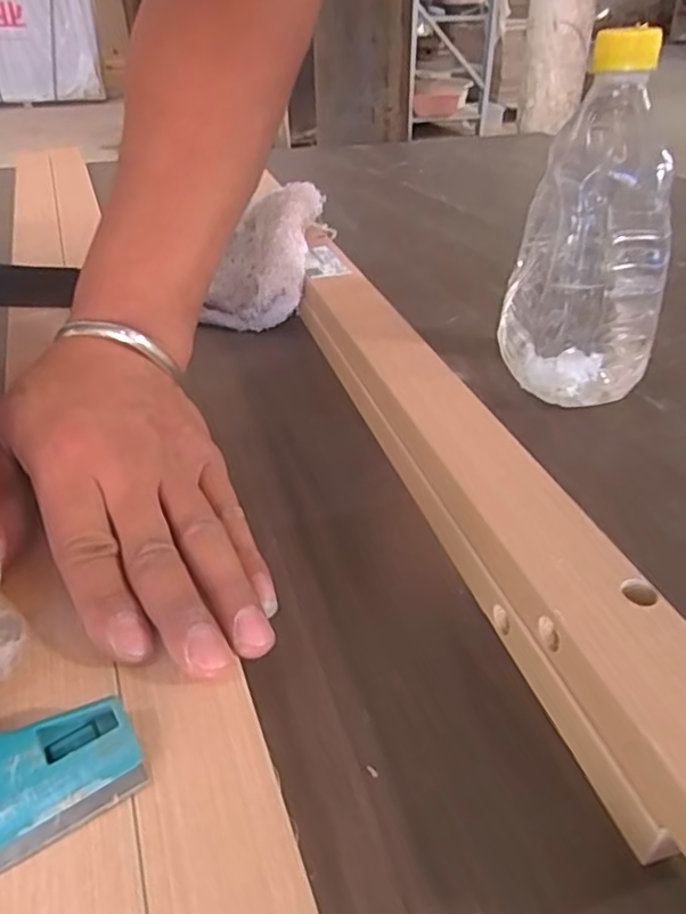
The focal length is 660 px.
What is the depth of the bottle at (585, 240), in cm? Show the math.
Opposite edges: (640, 25), (563, 408)
Real span ≈ 22.1 cm
Span in the image = √((640 - 563)² + (408 - 25)²) = 391 px
Distance = focal length × real span / span in the image = 660 × 22.1 / 391 = 37.3 cm
